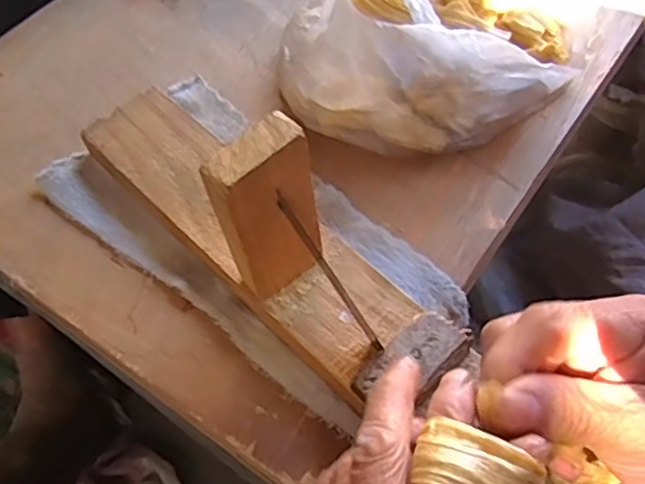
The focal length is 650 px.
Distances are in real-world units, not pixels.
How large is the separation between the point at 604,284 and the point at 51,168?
0.574 meters

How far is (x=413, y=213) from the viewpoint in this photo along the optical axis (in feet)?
1.282

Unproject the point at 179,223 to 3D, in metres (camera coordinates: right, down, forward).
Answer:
(-0.080, -0.011, 0.364)

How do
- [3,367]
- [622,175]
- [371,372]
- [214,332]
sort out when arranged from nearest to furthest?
[371,372]
[214,332]
[3,367]
[622,175]

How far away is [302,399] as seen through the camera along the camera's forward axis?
0.328 meters

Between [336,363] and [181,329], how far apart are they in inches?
3.58

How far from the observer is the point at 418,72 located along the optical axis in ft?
1.225

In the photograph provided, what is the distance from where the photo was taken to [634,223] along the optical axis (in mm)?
713

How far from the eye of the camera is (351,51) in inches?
14.58

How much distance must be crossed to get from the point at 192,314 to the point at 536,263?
1.980ft

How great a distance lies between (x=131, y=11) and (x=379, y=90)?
0.233 meters

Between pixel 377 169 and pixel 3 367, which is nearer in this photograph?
pixel 377 169

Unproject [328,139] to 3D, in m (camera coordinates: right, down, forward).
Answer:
(0.004, -0.066, 0.415)

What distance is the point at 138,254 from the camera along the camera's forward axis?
377 millimetres

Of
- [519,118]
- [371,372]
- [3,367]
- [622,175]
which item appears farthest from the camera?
[622,175]

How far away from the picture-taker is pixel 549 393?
0.227 m

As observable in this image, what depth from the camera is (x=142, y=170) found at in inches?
15.25

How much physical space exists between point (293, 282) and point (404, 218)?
89mm

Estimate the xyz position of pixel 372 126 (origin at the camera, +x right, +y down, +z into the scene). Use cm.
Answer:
(3.0, -7.1, 39.8)

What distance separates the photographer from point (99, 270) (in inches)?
14.78

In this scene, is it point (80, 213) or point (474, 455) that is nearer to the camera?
point (474, 455)

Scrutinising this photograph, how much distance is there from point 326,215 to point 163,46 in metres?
0.200

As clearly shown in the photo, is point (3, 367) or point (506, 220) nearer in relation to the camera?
point (506, 220)
